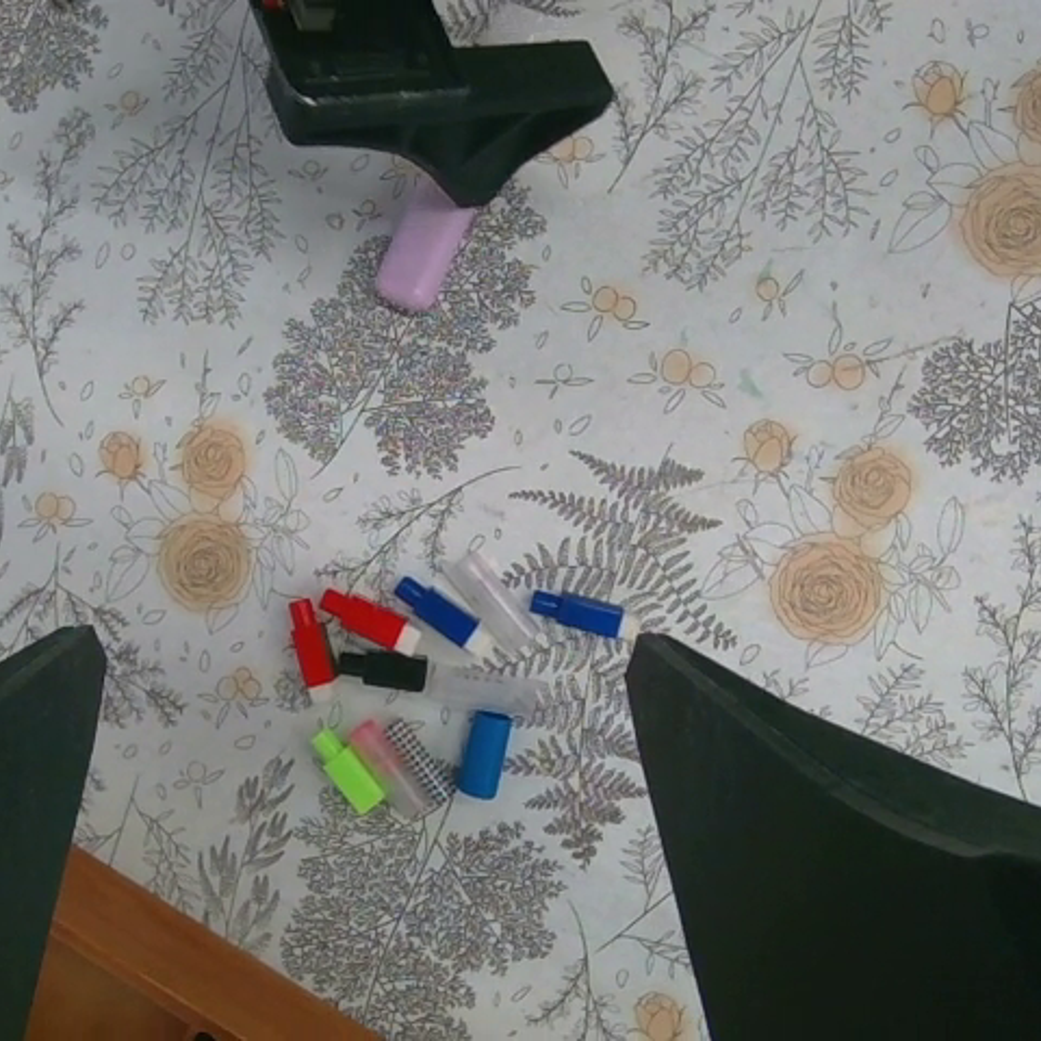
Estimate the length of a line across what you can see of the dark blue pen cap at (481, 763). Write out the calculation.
Physical size ≈ 3.2 cm
Opposite edges: (473, 797), (494, 714)
Size in pixels = √((494 − 473)² + (797 − 714)²) = 86 px
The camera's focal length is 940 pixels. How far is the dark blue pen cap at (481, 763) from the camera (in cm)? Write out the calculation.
Depth = focal length × physical size ÷ size in pixels = 940 × 3.2 ÷ 86 = 35.0 cm
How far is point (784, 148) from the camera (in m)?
0.340
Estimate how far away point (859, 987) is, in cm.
7.9
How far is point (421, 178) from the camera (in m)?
0.348
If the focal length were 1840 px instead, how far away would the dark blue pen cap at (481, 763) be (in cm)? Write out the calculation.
Depth = focal length × physical size ÷ size in pixels = 1840 × 3.2 ÷ 86 = 68.5 cm
